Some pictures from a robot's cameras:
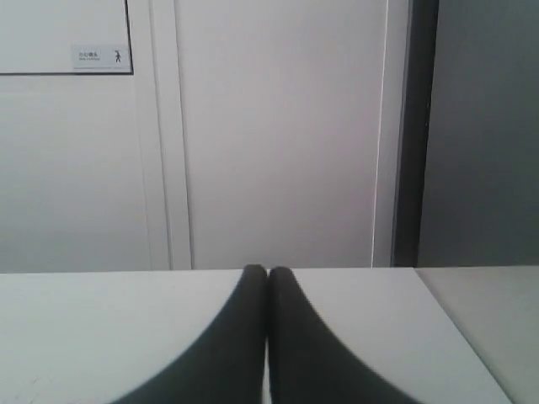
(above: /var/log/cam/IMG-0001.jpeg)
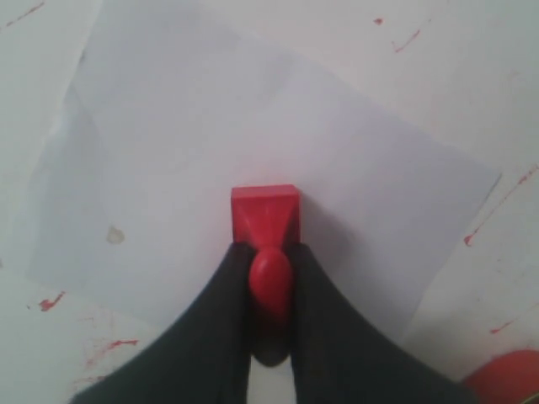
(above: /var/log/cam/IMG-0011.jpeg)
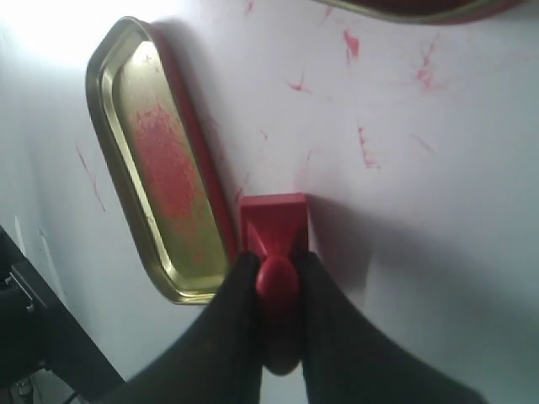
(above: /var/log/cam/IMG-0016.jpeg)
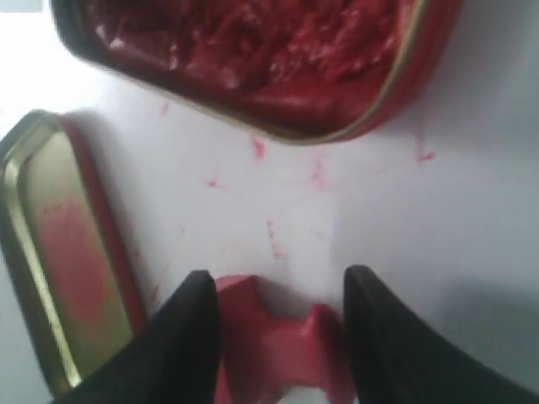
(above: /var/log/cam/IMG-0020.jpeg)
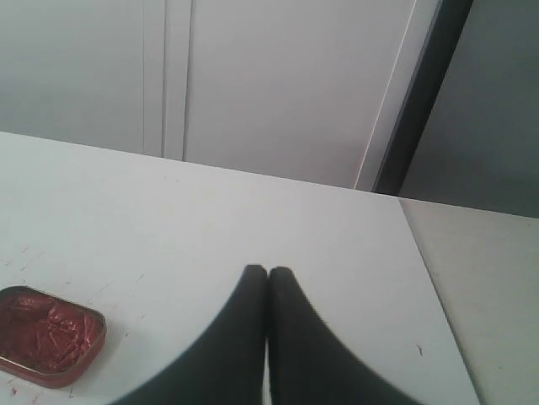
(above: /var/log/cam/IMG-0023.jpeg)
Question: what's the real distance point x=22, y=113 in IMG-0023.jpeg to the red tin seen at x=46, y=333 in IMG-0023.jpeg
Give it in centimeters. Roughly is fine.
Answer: 67

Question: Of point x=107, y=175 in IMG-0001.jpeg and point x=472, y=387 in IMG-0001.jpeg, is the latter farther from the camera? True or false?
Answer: False

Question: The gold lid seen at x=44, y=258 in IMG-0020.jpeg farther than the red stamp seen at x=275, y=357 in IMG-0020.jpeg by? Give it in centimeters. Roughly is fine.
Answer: 11

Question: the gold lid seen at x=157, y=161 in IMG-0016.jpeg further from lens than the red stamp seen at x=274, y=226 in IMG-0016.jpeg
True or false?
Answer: True

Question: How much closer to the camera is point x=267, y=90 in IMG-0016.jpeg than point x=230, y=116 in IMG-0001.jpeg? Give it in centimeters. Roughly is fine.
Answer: 83

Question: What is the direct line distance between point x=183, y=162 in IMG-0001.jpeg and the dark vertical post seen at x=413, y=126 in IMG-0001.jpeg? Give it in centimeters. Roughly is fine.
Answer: 54

